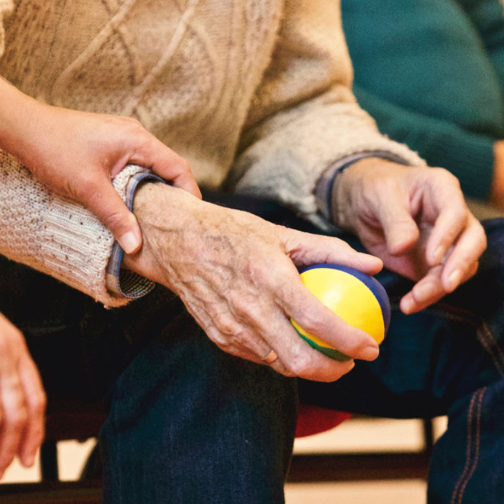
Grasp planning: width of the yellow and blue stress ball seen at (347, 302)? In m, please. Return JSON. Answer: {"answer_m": 0.06}
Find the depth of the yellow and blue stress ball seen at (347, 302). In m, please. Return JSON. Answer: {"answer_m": 0.51}
